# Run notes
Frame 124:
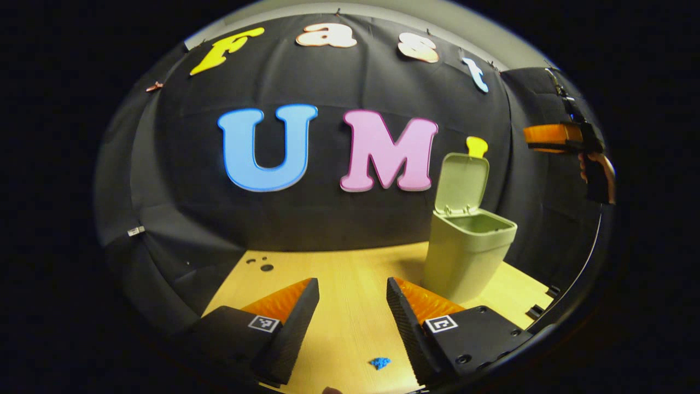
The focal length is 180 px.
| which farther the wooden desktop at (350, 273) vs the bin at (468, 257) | wooden desktop |
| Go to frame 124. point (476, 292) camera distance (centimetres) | 34.1 |
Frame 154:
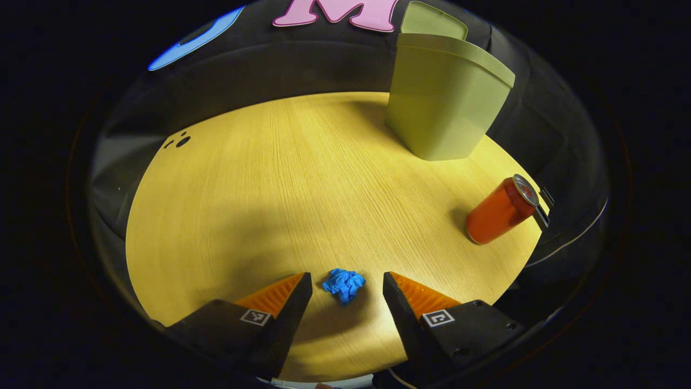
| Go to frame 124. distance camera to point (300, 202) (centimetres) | 54.5 |
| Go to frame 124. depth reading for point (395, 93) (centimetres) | 47.2 |
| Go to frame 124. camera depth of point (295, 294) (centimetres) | 10.4 |
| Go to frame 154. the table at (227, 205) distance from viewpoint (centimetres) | 19.3 |
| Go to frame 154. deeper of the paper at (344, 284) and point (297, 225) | point (297, 225) |
